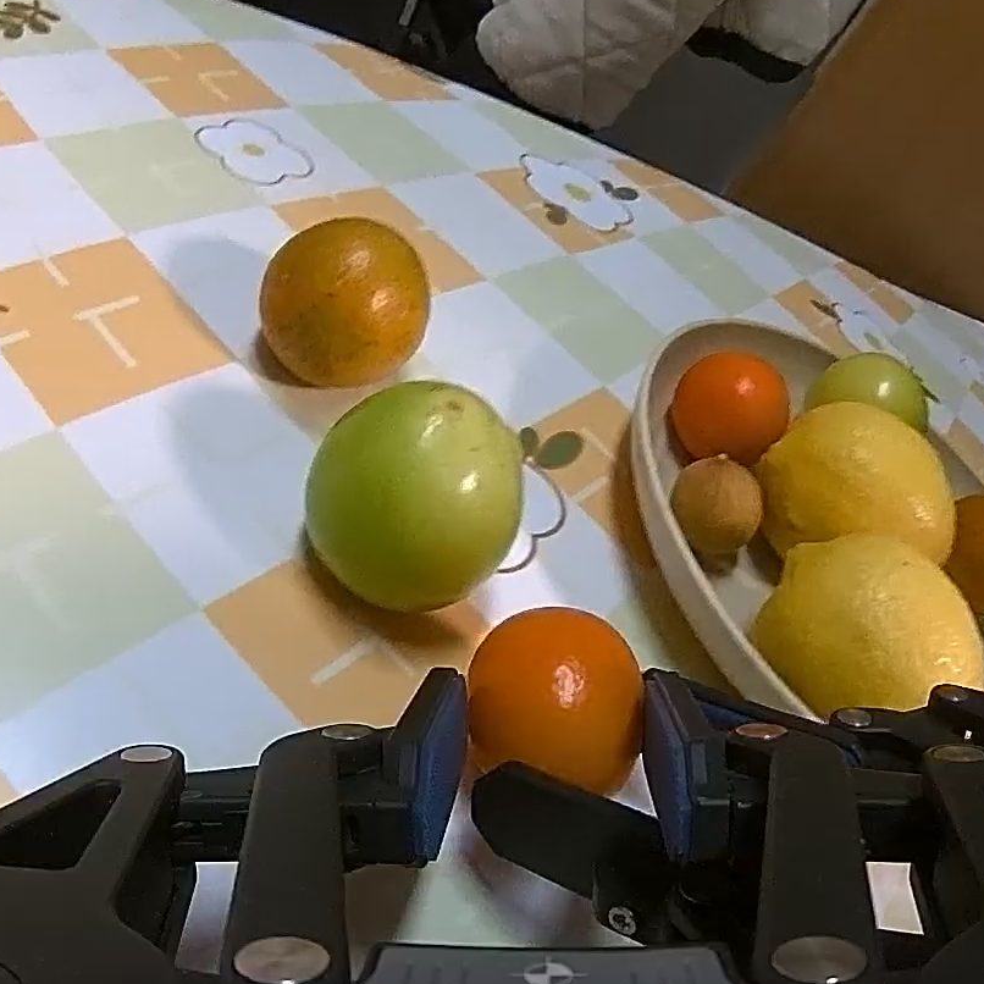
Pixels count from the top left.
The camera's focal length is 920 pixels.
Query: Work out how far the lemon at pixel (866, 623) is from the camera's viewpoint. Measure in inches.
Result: 8.1 inches.
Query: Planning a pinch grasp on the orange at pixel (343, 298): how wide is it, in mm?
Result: 43 millimetres.
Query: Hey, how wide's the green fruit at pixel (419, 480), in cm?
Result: 4.7 centimetres.
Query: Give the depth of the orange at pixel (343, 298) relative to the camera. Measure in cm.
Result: 21.2 centimetres.
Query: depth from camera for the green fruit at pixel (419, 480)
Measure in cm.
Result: 17.7 centimetres.
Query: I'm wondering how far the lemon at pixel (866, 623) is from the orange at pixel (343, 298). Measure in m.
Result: 0.146 metres.
